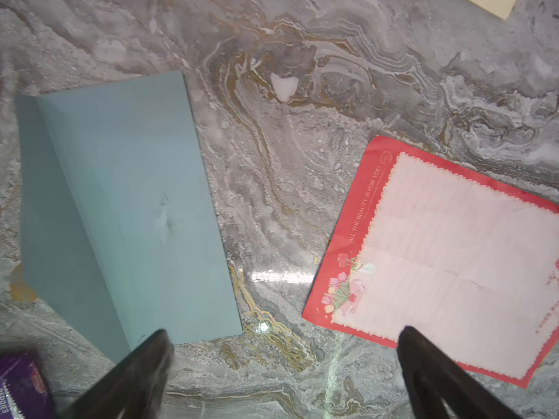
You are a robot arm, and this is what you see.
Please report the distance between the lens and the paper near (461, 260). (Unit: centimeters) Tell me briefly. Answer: Estimated at 21.2 centimeters.
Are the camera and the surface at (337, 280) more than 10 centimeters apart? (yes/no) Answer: Yes
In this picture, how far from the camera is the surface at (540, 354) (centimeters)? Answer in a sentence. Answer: It's roughly 23.5 centimeters from the lens.
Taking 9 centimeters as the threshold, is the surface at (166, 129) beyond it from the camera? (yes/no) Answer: Yes
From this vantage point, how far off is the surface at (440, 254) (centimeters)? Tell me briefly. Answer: 21.0 centimeters from the camera.
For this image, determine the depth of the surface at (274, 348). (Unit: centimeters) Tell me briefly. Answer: About 23.6 centimeters.
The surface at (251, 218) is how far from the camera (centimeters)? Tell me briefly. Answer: About 20.3 centimeters.
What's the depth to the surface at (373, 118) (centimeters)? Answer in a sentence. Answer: I'd say 18.3 centimeters.
